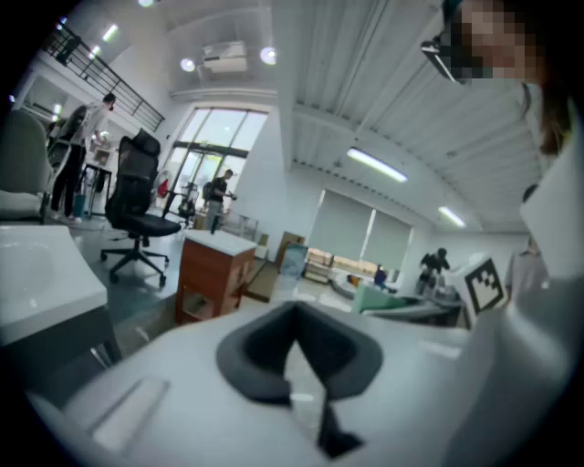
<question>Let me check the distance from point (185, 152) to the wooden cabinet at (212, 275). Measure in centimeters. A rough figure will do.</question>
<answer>517 centimeters</answer>
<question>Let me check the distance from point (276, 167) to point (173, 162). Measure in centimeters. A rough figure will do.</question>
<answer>370 centimeters</answer>
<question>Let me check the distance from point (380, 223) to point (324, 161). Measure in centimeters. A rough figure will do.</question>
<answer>262 centimeters</answer>
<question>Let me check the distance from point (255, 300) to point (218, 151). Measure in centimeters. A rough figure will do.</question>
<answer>443 centimeters</answer>
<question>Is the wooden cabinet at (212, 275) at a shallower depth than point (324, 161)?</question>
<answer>yes</answer>
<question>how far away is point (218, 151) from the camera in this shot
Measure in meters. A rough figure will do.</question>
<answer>3.66 meters</answer>
